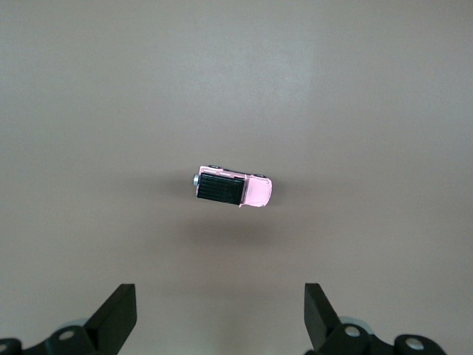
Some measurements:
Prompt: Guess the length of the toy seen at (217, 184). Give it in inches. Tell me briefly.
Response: Approximately 5.1 inches.

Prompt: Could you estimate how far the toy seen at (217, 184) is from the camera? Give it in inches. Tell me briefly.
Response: Depth: 18.0 inches.

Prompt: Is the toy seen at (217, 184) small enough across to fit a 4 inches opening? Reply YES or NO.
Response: YES

